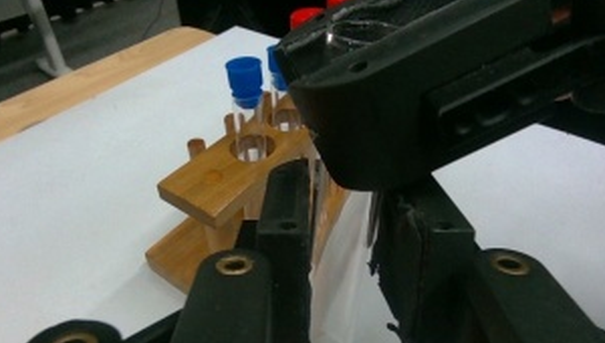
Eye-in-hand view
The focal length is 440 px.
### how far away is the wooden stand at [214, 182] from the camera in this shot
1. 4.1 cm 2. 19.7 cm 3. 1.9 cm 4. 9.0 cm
2. 19.7 cm

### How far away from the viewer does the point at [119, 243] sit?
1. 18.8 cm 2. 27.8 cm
2. 27.8 cm

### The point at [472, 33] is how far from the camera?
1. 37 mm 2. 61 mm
2. 61 mm

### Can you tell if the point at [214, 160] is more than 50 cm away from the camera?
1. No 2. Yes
1. No

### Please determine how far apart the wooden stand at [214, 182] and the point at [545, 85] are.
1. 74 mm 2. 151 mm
2. 151 mm

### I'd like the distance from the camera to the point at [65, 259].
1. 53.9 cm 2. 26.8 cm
2. 26.8 cm

